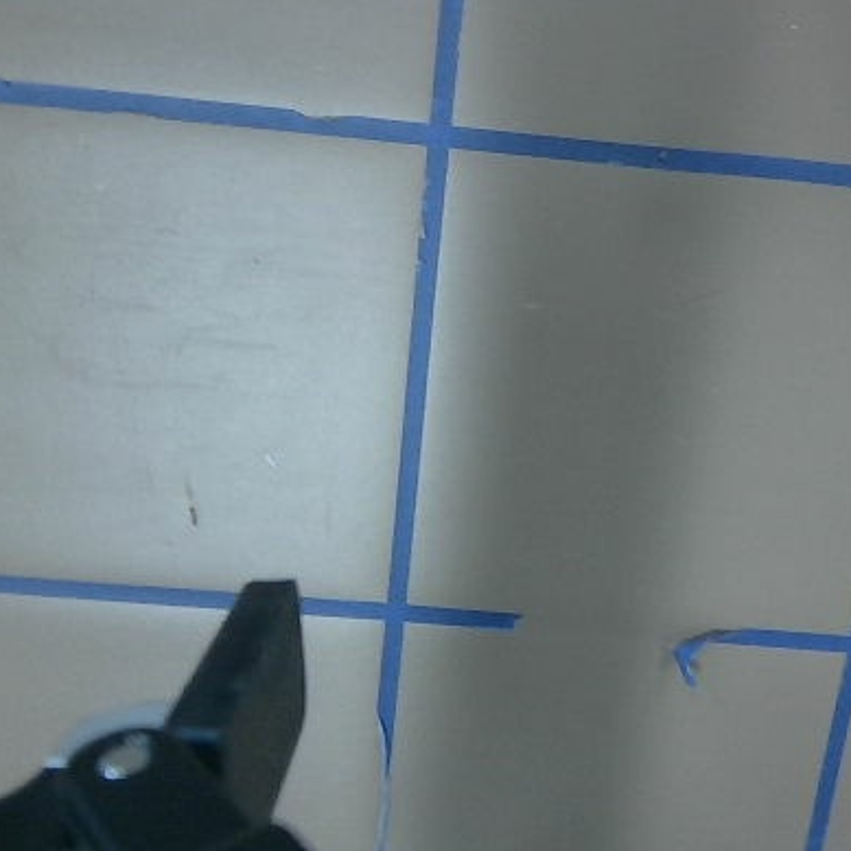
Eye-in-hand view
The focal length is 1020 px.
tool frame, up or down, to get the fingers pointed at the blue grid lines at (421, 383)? down
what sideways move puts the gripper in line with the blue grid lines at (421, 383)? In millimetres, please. left: 71 millimeters
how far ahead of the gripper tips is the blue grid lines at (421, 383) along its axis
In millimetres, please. about 320 millimeters
